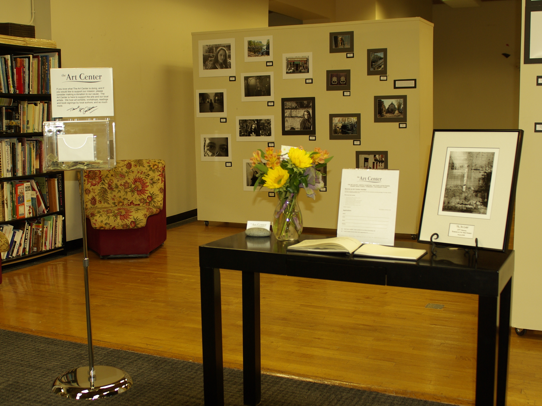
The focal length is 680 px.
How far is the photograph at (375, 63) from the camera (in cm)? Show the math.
Endpoints: (377, 48), (377, 75)
Actual size ~ 26.0 cm
Apparent size = 75 - 48 = 27 px
Distance = focal length * actual size / apparent size = 680 * 26.0 / 27 = 654.8 cm
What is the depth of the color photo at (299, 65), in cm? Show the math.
Endpoints: (282, 65), (312, 65)
Actual size ~ 30.5 cm
Apparent size = 312 - 282 = 30 px
Distance = focal length * actual size / apparent size = 680 * 30.5 / 30 = 691.3 cm
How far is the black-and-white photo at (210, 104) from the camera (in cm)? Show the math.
Endpoints: (195, 102), (226, 102)
Actual size ~ 33.8 cm
Apparent size = 226 - 195 = 31 px
Distance = focal length * actual size / apparent size = 680 * 33.8 / 31 = 741.4 cm
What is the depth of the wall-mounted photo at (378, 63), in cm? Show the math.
Endpoints: (377, 48), (377, 75)
Actual size ~ 26.0 cm
Apparent size = 75 - 48 = 27 px
Distance = focal length * actual size / apparent size = 680 * 26.0 / 27 = 654.8 cm
